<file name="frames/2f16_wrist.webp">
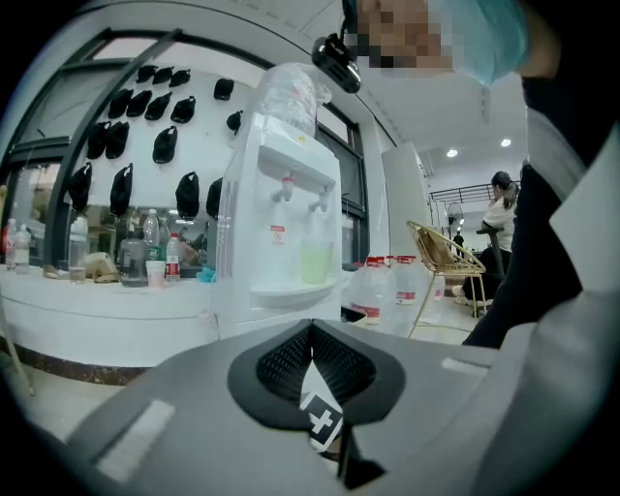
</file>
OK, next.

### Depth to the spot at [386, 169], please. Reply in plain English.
It's 60.3 in away.

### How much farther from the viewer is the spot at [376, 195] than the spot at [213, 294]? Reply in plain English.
It's 44.2 in deeper.

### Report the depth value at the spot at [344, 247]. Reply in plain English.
Estimated at 64.7 in.

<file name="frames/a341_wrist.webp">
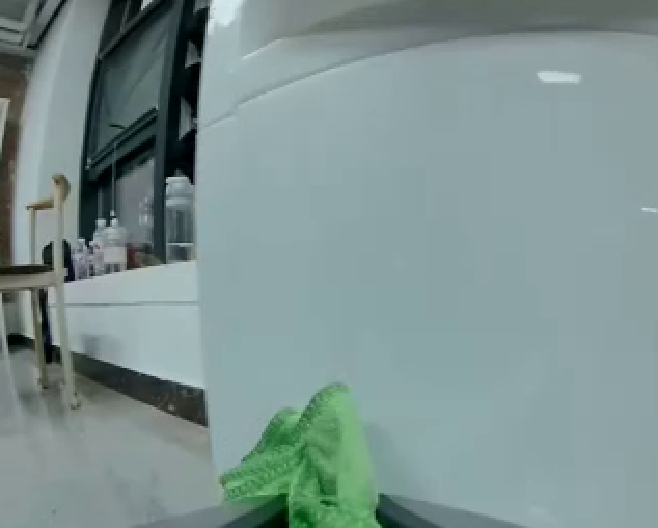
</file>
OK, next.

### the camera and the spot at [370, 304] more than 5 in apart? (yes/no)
no

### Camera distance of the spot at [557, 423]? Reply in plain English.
About 2.8 in from the camera.

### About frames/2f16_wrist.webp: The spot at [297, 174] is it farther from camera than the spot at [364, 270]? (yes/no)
no

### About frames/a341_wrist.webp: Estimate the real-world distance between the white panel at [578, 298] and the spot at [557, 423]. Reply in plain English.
That's roughly 1.4 in.

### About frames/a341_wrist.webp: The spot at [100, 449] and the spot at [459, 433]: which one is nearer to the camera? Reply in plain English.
The spot at [459, 433].

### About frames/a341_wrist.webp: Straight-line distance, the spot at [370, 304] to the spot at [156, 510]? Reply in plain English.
My estimate is 19.5 in.

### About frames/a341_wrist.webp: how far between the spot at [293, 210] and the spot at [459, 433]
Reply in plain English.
Roughly 3.8 in in a straight line.

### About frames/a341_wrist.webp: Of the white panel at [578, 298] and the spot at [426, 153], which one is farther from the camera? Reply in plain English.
The spot at [426, 153], it's more distant.

